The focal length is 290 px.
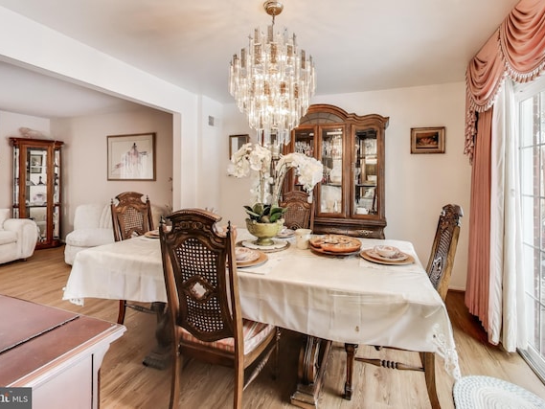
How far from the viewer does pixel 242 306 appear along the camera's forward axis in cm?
140

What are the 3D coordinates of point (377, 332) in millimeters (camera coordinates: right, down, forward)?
(445, 542, 1212)

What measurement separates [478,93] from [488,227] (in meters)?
1.09

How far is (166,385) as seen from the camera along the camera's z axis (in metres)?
1.69

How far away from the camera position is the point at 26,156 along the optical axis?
4746 mm

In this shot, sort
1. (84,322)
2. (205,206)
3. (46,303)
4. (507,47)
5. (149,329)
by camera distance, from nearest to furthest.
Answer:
(84,322)
(507,47)
(149,329)
(46,303)
(205,206)

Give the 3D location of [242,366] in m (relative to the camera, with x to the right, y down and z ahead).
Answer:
(-0.13, 0.72, 1.28)

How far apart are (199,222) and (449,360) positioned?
114 cm

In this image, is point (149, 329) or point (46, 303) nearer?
point (149, 329)

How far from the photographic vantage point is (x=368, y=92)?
137 inches

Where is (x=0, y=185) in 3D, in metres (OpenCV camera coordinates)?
(-4.48, -0.32, 4.71)

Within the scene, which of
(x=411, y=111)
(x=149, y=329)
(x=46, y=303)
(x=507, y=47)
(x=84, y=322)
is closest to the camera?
(x=84, y=322)

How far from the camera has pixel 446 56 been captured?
2507 mm

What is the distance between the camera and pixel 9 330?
713 millimetres

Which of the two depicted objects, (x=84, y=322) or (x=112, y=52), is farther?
(x=112, y=52)

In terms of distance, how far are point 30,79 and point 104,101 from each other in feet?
2.93

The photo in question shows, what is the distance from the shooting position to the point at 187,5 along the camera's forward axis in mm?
1824

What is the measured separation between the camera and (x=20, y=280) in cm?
339

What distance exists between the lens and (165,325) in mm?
2053

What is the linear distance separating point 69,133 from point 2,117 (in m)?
0.90

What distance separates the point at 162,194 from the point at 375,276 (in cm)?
395

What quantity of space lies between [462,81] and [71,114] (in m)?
5.80

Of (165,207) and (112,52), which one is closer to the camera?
(112,52)
